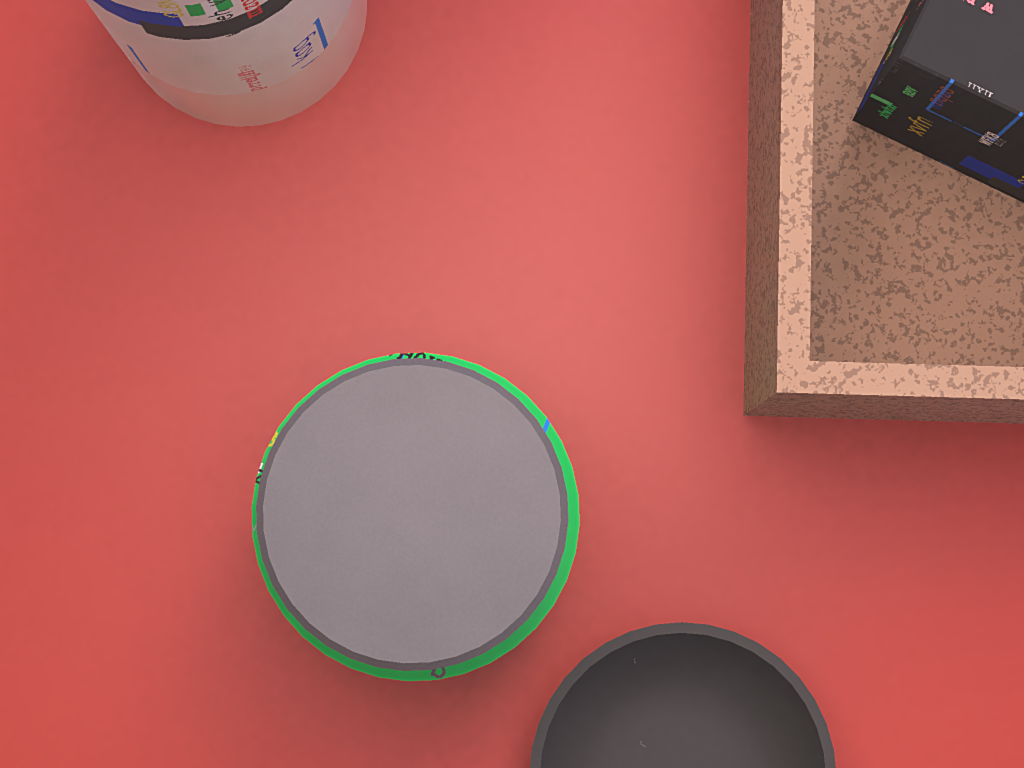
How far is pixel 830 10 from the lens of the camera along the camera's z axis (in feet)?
1.994

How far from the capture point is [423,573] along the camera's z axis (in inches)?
19.69

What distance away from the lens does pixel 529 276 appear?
603mm

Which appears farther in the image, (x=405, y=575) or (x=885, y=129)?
(x=885, y=129)

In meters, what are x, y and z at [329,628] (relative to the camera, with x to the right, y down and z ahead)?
(-0.046, 0.061, 0.499)

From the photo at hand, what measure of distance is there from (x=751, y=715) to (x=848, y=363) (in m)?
0.120

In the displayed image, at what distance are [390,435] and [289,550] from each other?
38 mm

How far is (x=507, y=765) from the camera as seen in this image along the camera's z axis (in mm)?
589

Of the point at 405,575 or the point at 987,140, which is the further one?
the point at 987,140

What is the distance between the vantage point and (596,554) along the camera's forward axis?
59.5 cm

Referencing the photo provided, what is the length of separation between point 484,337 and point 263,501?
121 millimetres

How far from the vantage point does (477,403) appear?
504 mm

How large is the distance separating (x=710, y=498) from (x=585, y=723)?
0.076 meters

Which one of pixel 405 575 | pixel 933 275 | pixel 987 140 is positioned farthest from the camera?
pixel 933 275

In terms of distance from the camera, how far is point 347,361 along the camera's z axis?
23.63 inches

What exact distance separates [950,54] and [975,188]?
0.081m

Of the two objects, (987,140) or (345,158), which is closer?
(987,140)

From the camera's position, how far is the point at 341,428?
50.4 cm

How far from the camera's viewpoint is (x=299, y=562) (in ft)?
1.642

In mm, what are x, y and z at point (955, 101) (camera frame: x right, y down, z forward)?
(121, -77, 543)

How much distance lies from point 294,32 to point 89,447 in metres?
0.147

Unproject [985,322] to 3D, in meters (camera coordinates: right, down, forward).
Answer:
(0.142, -0.018, 0.599)

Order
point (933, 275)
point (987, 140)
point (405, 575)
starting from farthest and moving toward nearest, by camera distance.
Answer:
point (933, 275) → point (987, 140) → point (405, 575)
